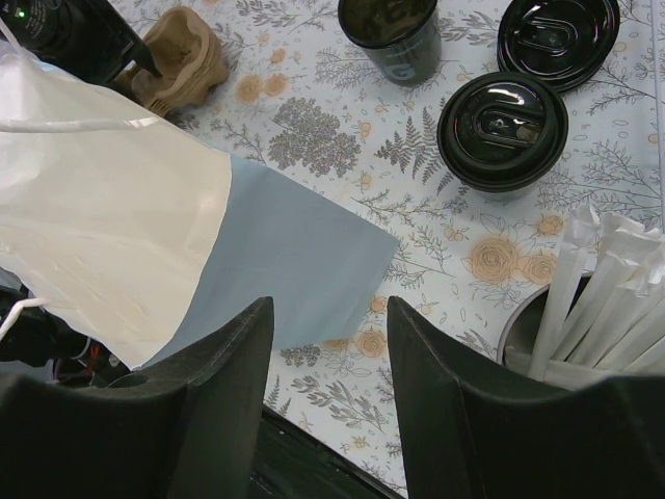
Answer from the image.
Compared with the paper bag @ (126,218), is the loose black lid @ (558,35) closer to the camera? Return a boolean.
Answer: False
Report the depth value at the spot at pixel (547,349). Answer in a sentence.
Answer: The spot at pixel (547,349) lies at roughly 24.3 cm from the camera.
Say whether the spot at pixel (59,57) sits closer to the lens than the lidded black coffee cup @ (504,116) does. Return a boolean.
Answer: False
